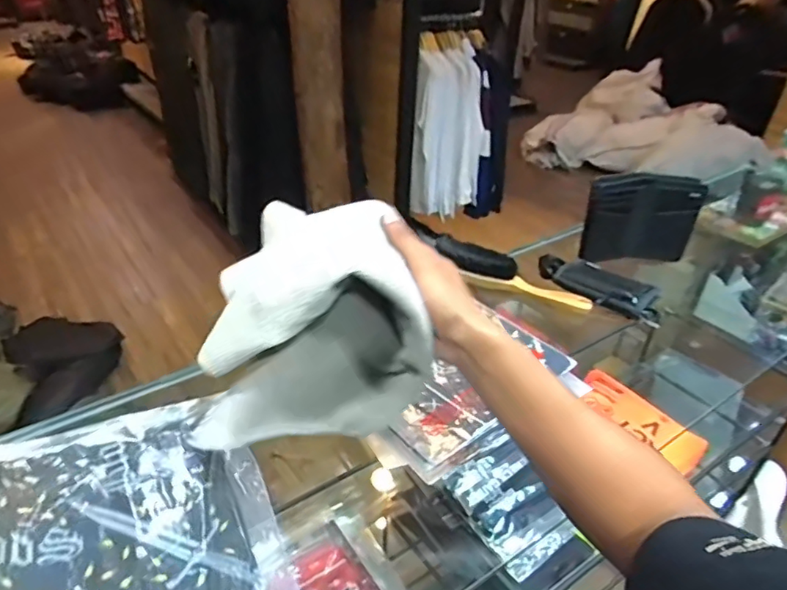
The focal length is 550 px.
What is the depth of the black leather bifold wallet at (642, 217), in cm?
86.5
